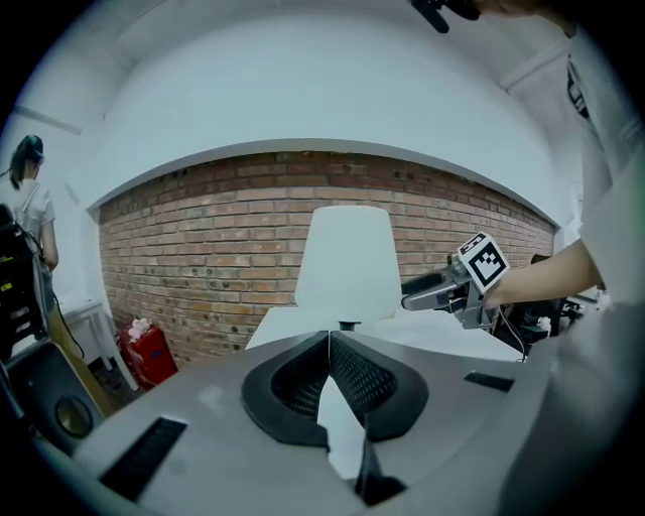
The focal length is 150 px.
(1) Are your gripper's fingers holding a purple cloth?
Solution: No, there isn't a purple cloth.
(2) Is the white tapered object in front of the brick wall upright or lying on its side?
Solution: It is standing upright.
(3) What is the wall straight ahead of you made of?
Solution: Its lower part is red-brown brick, with a plain white surface above it.
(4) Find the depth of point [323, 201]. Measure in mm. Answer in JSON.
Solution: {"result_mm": 633}
